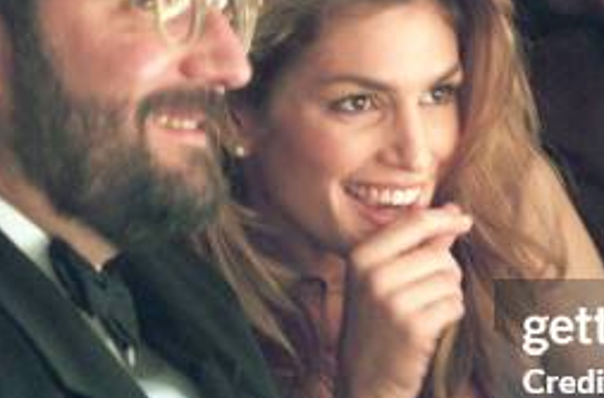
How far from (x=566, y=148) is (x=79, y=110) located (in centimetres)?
70

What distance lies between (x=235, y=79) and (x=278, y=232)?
0.25m

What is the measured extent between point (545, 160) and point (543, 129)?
0.04m

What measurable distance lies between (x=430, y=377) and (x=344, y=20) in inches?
16.7

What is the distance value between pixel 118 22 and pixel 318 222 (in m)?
0.39

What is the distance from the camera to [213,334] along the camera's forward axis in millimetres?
4280

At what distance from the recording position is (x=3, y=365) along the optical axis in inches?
155

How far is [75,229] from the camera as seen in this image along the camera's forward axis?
4141mm

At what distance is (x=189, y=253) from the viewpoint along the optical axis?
4.33m

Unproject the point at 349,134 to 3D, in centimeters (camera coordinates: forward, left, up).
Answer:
(433, -5, 7)

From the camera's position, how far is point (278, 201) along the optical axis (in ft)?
14.3

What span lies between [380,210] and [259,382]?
0.23 m

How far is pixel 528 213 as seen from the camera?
4493mm

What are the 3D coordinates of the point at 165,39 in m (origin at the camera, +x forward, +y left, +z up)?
(4.14, 0.14, 0.17)

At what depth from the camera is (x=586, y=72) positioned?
14.9 feet

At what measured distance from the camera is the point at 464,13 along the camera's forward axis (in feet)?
14.5

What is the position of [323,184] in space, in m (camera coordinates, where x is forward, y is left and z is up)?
(4.34, -0.02, 0.02)

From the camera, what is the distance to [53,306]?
13.1ft
